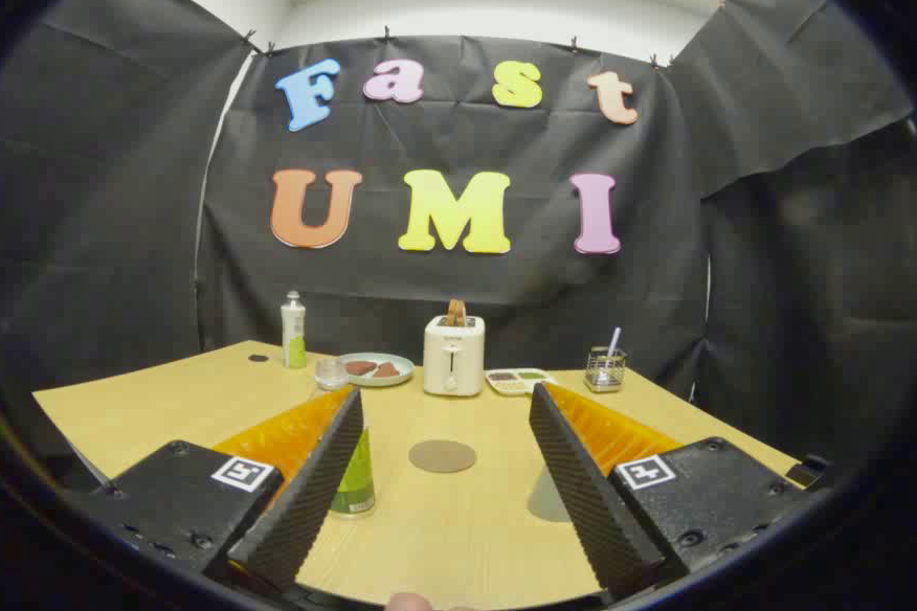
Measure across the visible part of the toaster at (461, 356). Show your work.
Physical span ≈ 11.7 cm
Edge pixels: (424, 356), (483, 356)
Span in the image = 483 - 424 = 59 px
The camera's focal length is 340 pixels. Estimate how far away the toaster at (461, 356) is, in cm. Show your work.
Depth = focal length * physical span / span in the image = 340 * 11.7 / 59 = 67.4 cm
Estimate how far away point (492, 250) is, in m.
1.00
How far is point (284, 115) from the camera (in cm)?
101.6
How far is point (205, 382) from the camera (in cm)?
51.7
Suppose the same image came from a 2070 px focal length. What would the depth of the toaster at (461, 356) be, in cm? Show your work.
Depth = focal length * physical span / span in the image = 2070 * 11.7 / 59 = 410.5 cm
